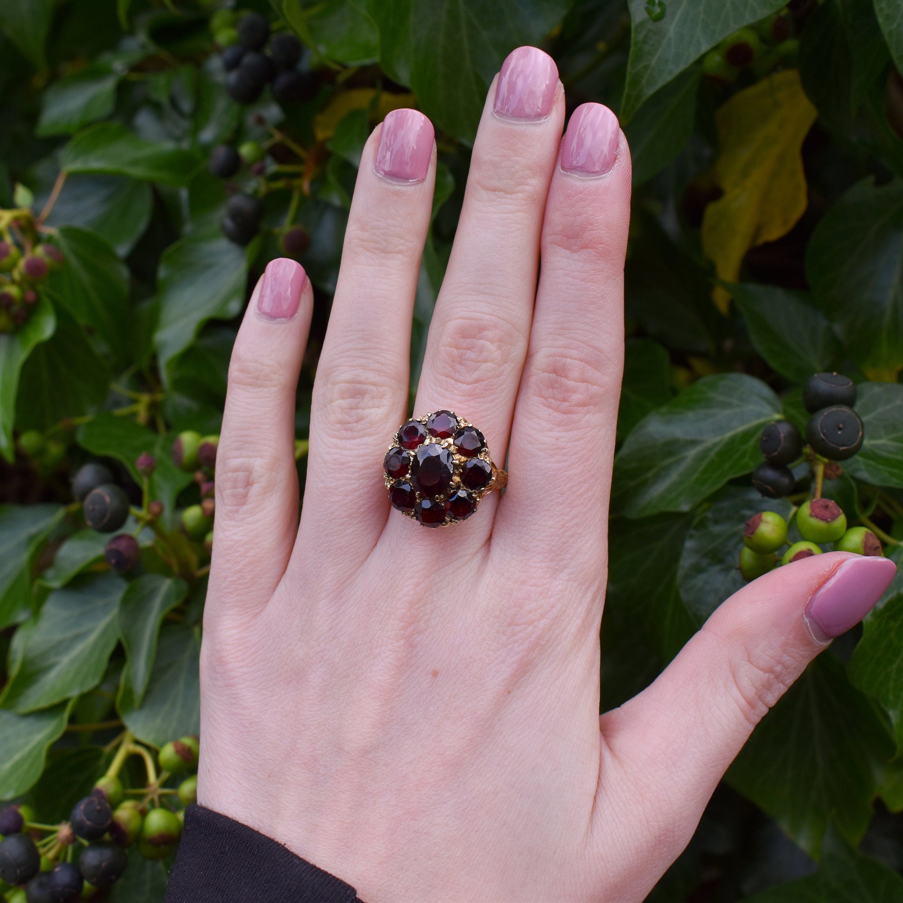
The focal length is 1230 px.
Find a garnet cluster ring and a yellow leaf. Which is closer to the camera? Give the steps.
Garnet cluster ring: pixel (440, 468), depth ~ 20.7 cm
Yellow leaf: pixel (757, 171), depth ~ 27.9 cm
Compare the depths: 20.7 < 27.9
Answer: garnet cluster ring
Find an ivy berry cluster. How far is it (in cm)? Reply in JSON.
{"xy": [822, 460], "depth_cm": 21.5}
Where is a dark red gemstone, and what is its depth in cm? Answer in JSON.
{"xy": [432, 469], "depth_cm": 20.7}
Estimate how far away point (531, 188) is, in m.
0.22
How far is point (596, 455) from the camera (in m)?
0.22
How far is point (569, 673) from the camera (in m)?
0.21
